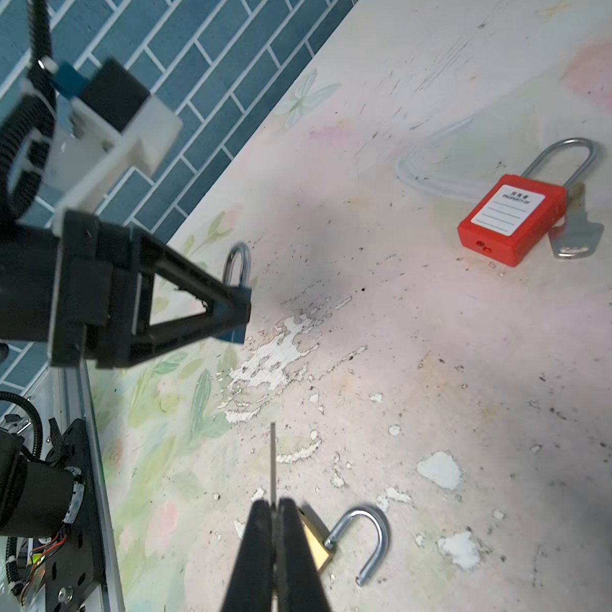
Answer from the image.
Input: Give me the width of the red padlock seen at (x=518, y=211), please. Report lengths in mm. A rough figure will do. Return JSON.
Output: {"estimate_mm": 39}
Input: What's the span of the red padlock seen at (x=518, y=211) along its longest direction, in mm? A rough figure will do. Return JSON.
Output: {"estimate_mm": 100}
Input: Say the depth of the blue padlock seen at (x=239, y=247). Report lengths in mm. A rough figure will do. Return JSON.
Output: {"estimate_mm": 401}
